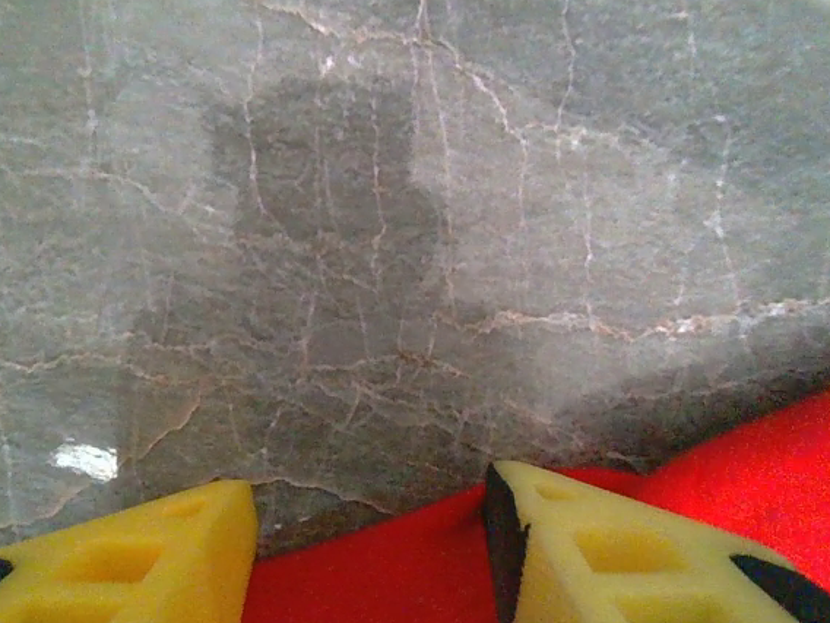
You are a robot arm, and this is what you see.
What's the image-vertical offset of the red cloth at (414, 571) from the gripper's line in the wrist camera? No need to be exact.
13 mm down
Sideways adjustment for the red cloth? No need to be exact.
8 mm right
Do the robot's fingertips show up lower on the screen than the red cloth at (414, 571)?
no
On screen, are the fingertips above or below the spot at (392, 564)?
above
